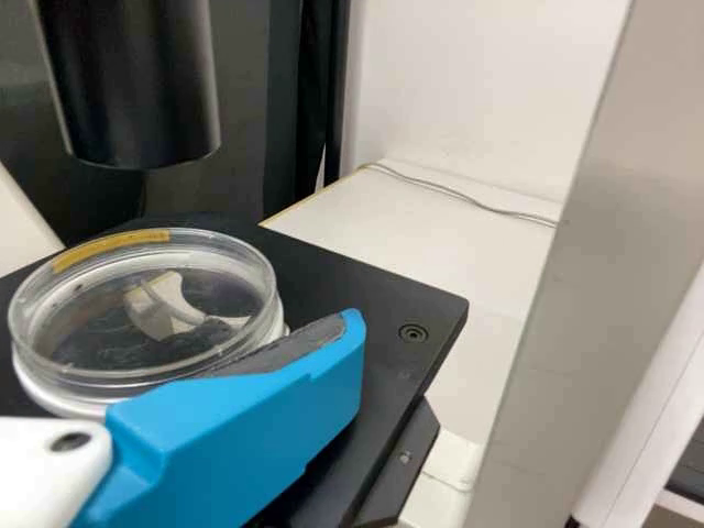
Can you tell how far the point at column 583, row 186 is from the camera? No need to be exact. 9 centimetres.
Can you tell how far the point at column 649, row 198 is from the camera? No need to be exact. 9 centimetres.
Can you tell how far the point at column 594, row 289 is from the camera? No need to be exact. 10 centimetres.
